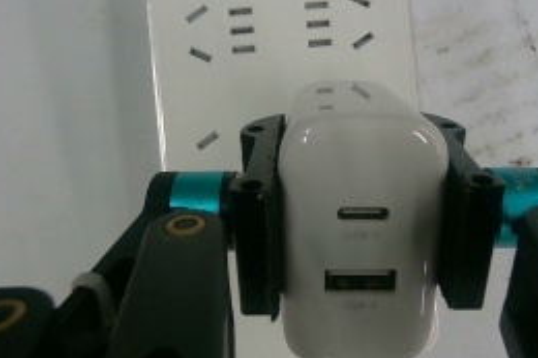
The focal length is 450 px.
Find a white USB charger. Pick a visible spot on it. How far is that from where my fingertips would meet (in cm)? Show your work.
Where the fingertips would meet: at (347, 203), depth ≈ 11.2 cm
White USB charger: at (356, 230), depth ≈ 8.9 cm
Ahead = object depth - fingertip depth = 8.9 - 11.2 = -2.3 cm
Right of the fingertips ≈ 0.0 cm
Down from the fingertips ≈ 0.4 cm
Total distance = sqrt(ahead^2 + right^2 + down^2) = sqrt((-2.3)^2 + 0.0^2 + 0.4^2) = 2.3 cm
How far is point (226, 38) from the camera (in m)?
0.148
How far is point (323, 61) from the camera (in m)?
0.148
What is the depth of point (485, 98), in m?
0.179
